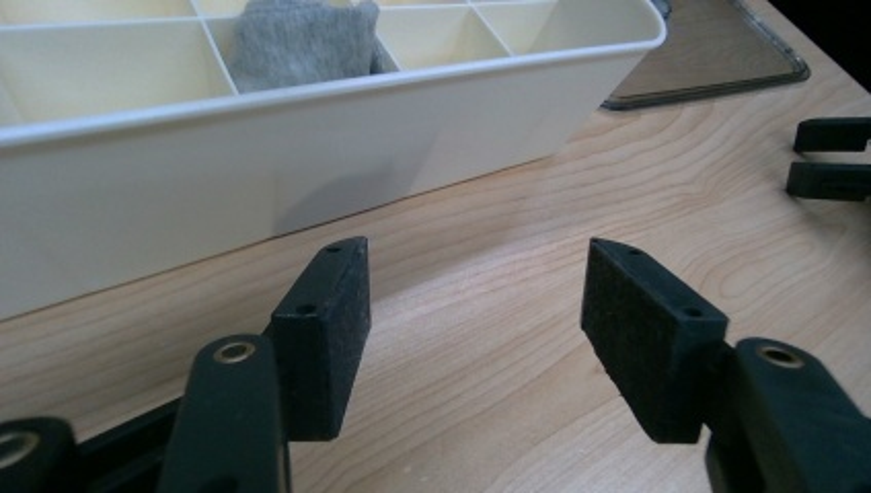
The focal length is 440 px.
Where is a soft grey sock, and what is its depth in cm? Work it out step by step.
Position in the image: (307, 44)
Endpoints: (234, 48), (373, 30)
Span in the image = sqrt((373 - 234)^2 + (48 - 30)^2) = 140 px
Physical span: about 4.6 cm
Depth = focal length * physical span / span in the image = 440 * 4.6 / 140 = 14.5 cm
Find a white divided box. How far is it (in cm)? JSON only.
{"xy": [165, 169], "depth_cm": 10.8}
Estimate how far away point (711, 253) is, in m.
0.243
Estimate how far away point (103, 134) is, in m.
0.091
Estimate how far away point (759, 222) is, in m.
0.270
